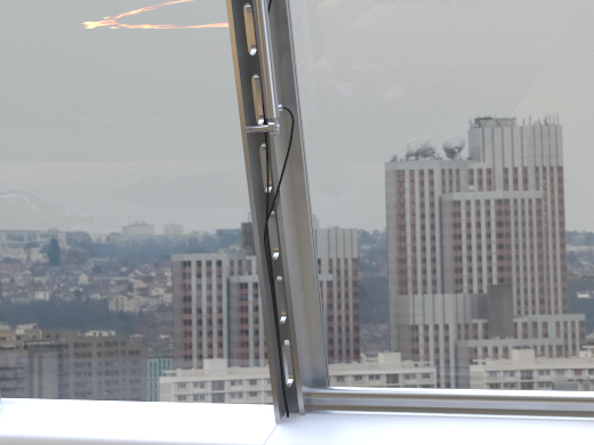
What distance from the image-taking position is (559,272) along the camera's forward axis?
13.9ft

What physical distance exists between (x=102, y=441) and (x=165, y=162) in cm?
129

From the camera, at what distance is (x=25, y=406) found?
16.2 feet

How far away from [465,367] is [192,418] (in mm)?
1241

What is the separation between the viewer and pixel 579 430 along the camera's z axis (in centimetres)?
405

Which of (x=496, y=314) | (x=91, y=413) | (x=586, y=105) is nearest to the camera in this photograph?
(x=586, y=105)

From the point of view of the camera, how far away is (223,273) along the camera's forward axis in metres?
4.70

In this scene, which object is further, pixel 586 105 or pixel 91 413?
pixel 91 413

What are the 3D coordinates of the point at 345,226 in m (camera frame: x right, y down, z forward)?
(0.21, 0.02, 4.47)

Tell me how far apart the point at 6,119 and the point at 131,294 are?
1.05 m

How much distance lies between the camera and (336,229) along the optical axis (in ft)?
14.7

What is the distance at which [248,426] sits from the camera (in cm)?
443

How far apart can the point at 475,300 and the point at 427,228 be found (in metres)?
0.37

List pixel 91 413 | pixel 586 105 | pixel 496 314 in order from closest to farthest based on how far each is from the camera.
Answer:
pixel 586 105
pixel 496 314
pixel 91 413

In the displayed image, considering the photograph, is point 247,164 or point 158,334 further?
point 158,334

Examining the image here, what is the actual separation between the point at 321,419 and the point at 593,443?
3.72 ft

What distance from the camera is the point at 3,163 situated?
492cm

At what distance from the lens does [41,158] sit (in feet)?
15.9

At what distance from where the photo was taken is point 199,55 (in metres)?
4.49

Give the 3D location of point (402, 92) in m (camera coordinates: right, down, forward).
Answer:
(0.44, -0.54, 4.26)

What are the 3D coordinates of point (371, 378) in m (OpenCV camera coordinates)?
(0.34, 0.70, 4.59)

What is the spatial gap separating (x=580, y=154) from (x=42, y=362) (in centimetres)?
281
